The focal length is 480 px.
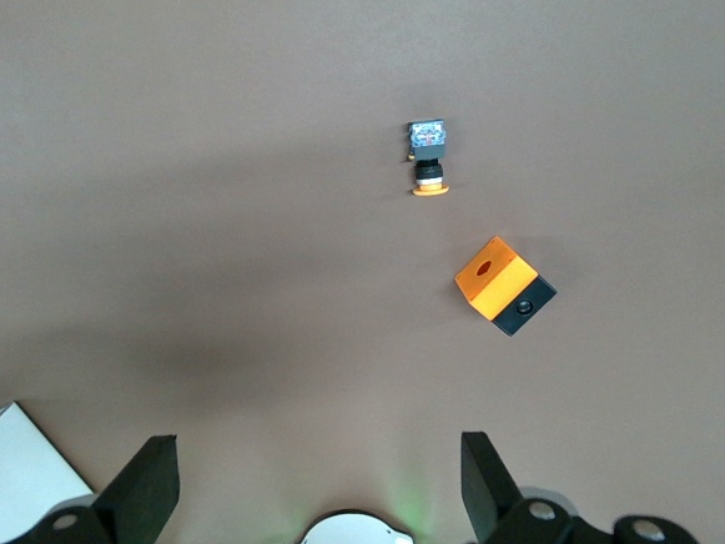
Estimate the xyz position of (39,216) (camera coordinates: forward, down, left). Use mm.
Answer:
(537, -63, 369)

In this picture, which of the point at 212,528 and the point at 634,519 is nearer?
the point at 634,519

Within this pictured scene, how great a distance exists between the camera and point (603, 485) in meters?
0.725

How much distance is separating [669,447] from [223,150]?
73.2 cm

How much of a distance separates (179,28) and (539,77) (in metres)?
0.378

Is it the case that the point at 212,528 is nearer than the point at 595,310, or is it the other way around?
the point at 595,310

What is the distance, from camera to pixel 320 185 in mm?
543

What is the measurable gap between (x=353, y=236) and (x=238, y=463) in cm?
36.9

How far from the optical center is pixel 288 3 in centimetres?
47.5

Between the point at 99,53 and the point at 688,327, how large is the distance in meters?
0.769

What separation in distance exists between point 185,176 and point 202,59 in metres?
0.125

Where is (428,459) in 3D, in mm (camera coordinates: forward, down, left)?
(690, 267, -94)

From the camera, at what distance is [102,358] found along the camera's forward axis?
60.6 cm

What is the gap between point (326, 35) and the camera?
0.488 meters

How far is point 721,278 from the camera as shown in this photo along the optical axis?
609 mm

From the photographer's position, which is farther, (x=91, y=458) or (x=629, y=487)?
(x=629, y=487)

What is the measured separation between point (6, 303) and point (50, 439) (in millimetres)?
203

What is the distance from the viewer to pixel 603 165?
0.550 m

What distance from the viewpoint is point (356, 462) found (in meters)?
0.686

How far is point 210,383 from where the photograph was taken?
62.7cm

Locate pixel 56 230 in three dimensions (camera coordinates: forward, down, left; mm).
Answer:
(544, -48, 353)

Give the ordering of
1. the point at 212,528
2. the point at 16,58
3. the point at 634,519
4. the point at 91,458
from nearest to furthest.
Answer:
the point at 634,519 < the point at 16,58 < the point at 91,458 < the point at 212,528

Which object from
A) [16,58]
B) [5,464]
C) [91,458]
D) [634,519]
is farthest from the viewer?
[91,458]
